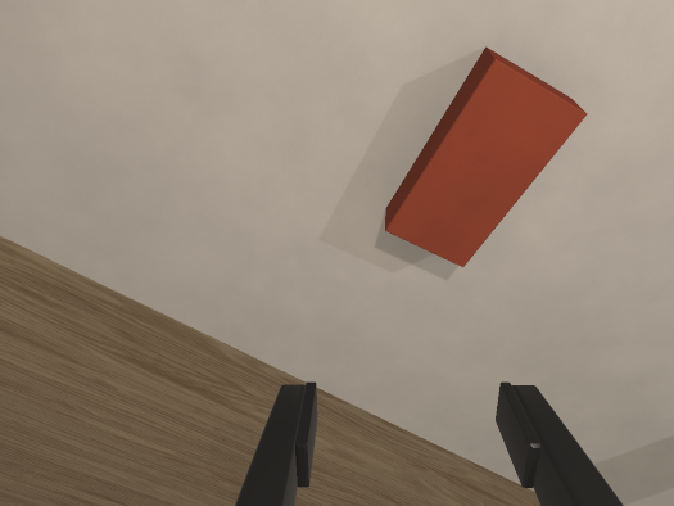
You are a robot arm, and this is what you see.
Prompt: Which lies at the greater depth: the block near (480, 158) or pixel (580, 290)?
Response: pixel (580, 290)

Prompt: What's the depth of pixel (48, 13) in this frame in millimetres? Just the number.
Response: 275

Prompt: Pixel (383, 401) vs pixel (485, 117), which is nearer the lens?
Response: pixel (485, 117)

